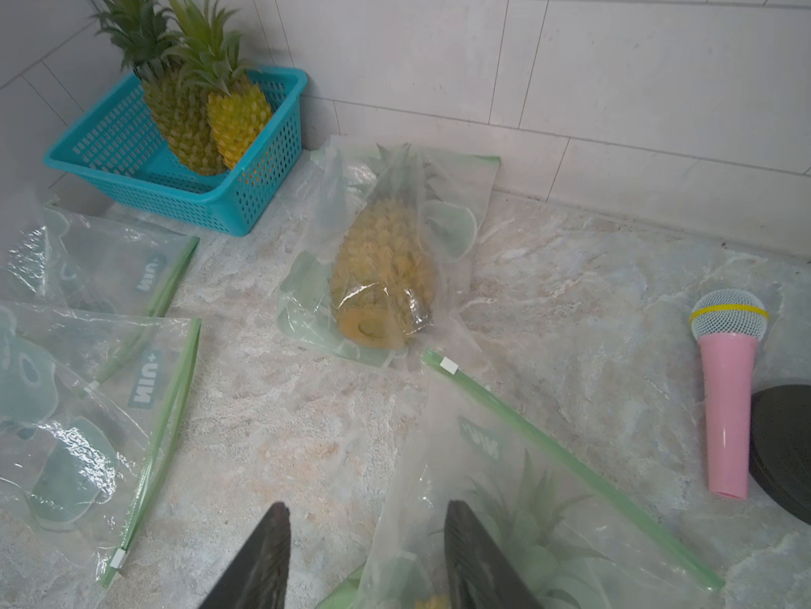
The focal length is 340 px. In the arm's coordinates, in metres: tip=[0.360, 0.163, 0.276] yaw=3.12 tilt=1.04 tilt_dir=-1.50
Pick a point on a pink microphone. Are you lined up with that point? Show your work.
Pink microphone: at (729, 400)
Going straight down, the gripper lands at: (414, 545)
Offset right in the picture ≈ 0.282 m
Offset up in the picture ≈ 0.100 m
Picture right, in the arm's axes = (cos(yaw), sin(yaw)) = (cos(3.12), sin(3.12)) = (-1.000, 0.022)
Picture up, in the arm's axes = (-sin(yaw), cos(yaw)) = (-0.022, -1.000)
Move = offset right × picture right + offset up × picture up = 0.282 × (-1.000, 0.022) + 0.100 × (-0.022, -1.000) = (-0.284, -0.094) m
Target = tip + move = (0.360, 0.163) + (-0.284, -0.094) = (0.076, 0.069) m
Distance to move = √((-0.284)² + (-0.094)²) = 0.299 m
Lined up (within 0.02 m)? 0.299 ≥ 0.02, so no
